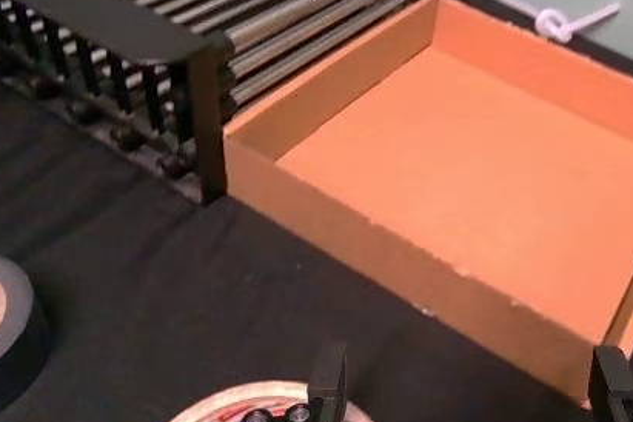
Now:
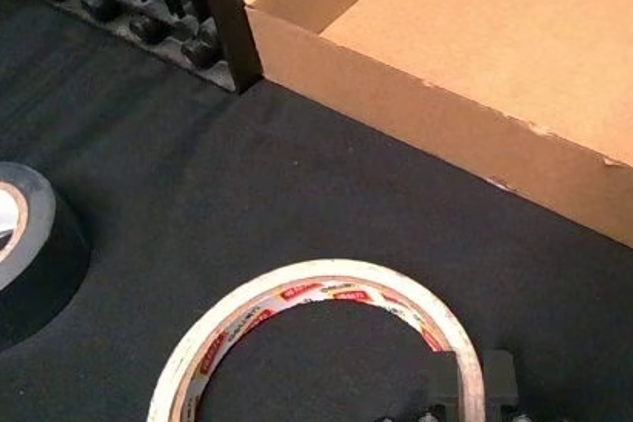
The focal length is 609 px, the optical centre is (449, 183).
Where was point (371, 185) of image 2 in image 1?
[315, 301]
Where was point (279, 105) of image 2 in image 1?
[239, 220]
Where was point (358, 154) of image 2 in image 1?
[305, 272]
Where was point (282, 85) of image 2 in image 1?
[243, 202]
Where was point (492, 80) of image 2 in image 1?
[426, 216]
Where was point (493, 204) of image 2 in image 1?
[418, 326]
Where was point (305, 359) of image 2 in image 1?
out of view
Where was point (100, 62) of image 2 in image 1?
[76, 162]
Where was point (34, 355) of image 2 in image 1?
out of view
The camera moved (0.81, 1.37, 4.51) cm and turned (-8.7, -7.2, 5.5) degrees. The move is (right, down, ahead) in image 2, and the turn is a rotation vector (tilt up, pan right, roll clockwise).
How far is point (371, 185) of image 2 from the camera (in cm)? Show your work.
Same point in image 1: (315, 301)
Lens distortion: small
With the camera's turn undone = (315, 301) rotated by (8.7, 7.2, -5.5) degrees = (402, 214)
Parallax in x = 402 - 371 = 31 px
Pixels from centre = 402 - 449 = -47 px
Depth = (focal length × move right - pixels from centre × move ahead) / parallax = (609 × 0.81 - (-47) × 4.51) / 31 = (493.29 - (-211.97)) / 31 = 705.26 / 31 = 22.8 cm
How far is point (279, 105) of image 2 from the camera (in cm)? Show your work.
Same point in image 1: (239, 220)
Lens distortion: small
With the camera's turn undone = (239, 220) rotated by (8.7, 7.2, -5.5) degrees = (321, 143)
Parallax in x = 321 - 279 = 42 px
Pixels from centre = 321 - 449 = -128 px
Depth = (focal length × move right - pixels from centre × move ahead) / parallax = (609 × 0.81 - (-128) × 4.51) / 42 = (493.29 - (-577.28)) / 42 = 1070.57 / 42 = 25.5 cm
